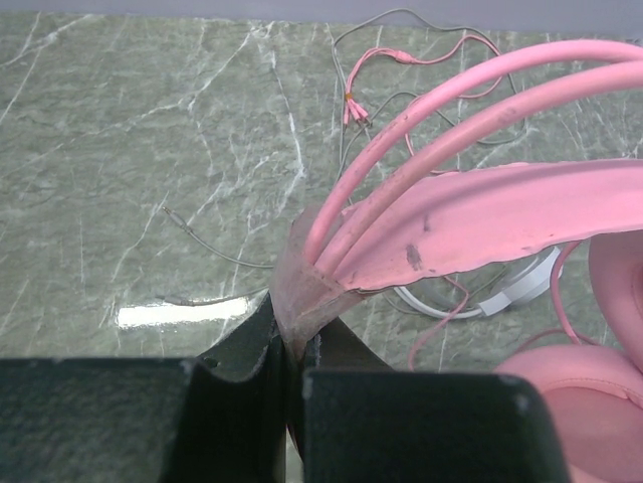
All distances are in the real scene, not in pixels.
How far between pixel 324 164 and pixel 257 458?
0.520 metres

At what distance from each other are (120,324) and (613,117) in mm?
835

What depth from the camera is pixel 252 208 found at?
52.9 centimetres

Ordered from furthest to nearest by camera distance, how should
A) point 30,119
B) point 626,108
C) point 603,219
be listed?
point 626,108
point 30,119
point 603,219

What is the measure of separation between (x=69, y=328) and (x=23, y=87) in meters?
0.336

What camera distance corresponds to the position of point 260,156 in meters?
0.551

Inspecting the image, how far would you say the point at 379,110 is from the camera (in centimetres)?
60.0

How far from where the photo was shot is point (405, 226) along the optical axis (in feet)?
0.332

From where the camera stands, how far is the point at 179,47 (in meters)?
0.577

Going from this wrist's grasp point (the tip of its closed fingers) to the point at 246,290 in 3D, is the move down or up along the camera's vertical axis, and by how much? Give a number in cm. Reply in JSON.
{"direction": "down", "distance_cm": 4.1}

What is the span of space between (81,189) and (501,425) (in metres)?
0.575

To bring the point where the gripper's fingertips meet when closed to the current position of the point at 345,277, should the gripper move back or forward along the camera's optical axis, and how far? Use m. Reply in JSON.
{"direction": "back", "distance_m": 0.055}

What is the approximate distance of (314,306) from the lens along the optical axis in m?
0.094

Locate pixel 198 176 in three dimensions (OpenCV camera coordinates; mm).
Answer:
(-164, -91, 529)

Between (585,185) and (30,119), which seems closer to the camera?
(585,185)

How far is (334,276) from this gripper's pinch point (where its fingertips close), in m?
0.056

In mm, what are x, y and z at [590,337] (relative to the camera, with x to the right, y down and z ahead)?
(384, 133, 554)

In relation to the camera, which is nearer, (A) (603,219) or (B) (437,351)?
(A) (603,219)

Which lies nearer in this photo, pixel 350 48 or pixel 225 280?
pixel 225 280

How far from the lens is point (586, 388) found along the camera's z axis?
0.196 m

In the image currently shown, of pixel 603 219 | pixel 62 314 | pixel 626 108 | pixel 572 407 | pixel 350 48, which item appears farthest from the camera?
pixel 626 108

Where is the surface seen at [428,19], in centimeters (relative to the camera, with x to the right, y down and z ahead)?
(18.0, -37.3, 64.9)

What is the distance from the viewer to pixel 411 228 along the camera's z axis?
0.100 m

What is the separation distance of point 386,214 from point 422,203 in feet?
0.033

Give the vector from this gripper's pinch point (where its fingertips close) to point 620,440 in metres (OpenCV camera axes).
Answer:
(0.140, 0.070, 0.025)

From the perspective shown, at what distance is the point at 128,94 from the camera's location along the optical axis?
0.545m

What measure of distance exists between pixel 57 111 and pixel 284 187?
1.055 feet
